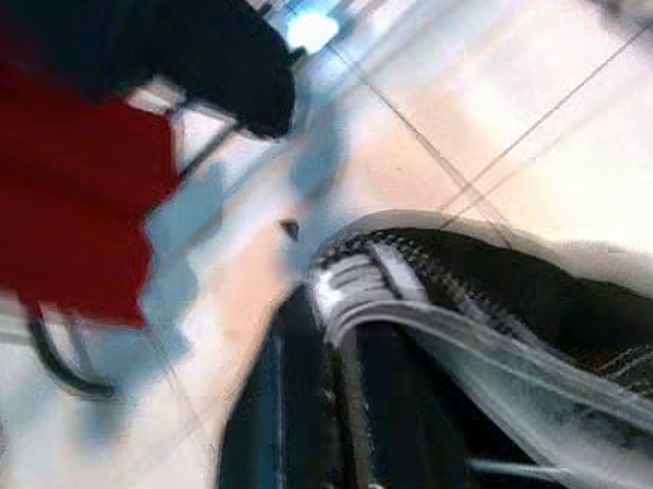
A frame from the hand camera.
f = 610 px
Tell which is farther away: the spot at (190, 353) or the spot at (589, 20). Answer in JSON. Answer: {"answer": "spot at (190, 353)"}
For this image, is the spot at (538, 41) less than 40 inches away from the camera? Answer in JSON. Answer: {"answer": true}
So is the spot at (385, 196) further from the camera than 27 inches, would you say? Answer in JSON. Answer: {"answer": true}
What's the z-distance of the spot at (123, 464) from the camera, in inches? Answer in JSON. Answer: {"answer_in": 36.2}
